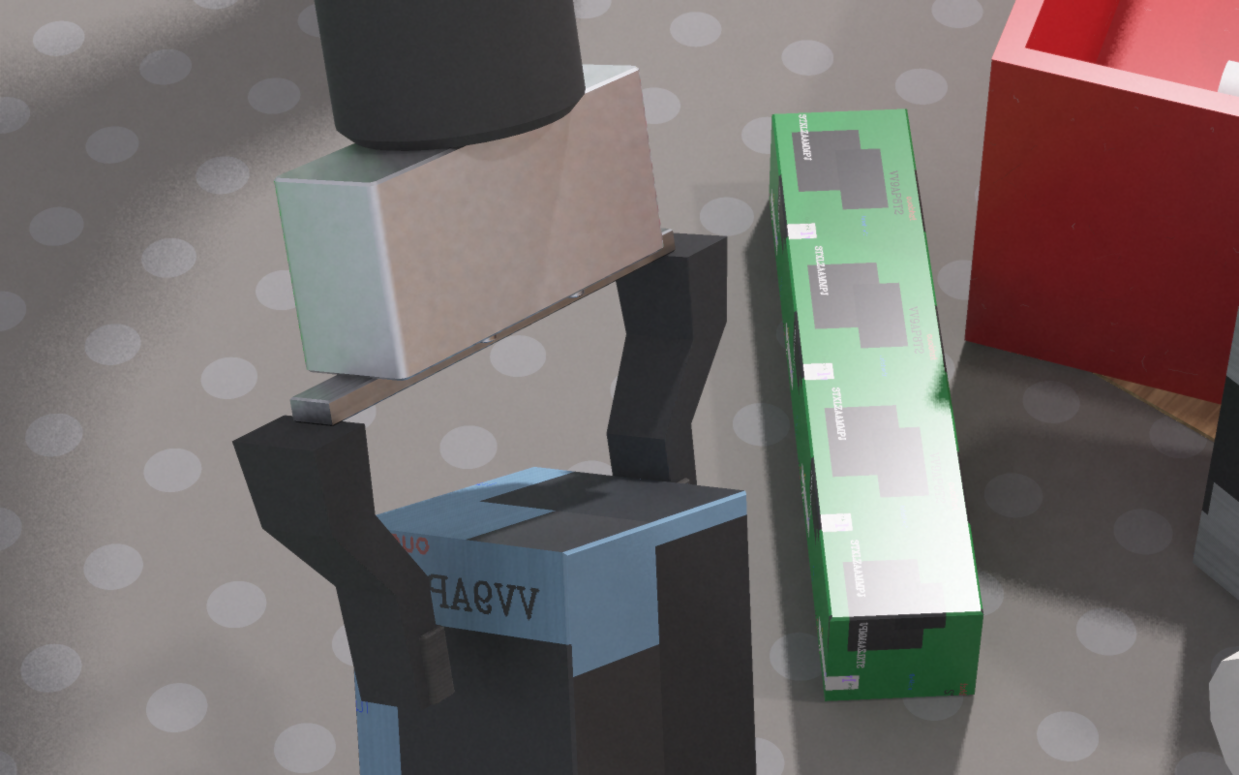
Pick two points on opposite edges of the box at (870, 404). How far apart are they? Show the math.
True size ~ 4.9 cm
Edge pixels: (792, 413), (949, 395)
Apparent size = sqrt((949 - 792)**2 + (413 - 395)**2) = 158 px
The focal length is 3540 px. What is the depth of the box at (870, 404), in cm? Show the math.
Distance from the camera = focal length * true size / apparent size = 3540 * 4.9 / 158 = 109.8 cm
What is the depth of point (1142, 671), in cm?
102.8
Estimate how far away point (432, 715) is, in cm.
83.6
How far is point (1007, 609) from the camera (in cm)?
104.4
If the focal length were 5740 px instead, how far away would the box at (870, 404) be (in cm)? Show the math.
Distance from the camera = focal length * true size / apparent size = 5740 * 4.9 / 158 = 178.0 cm
